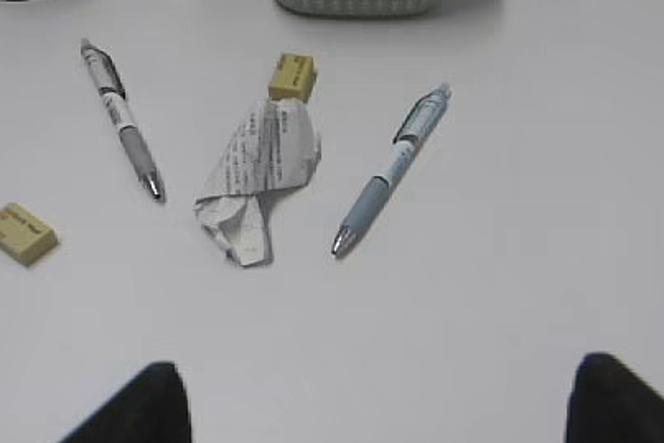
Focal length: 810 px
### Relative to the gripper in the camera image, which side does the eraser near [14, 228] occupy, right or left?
left

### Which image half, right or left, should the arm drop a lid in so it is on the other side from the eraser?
right

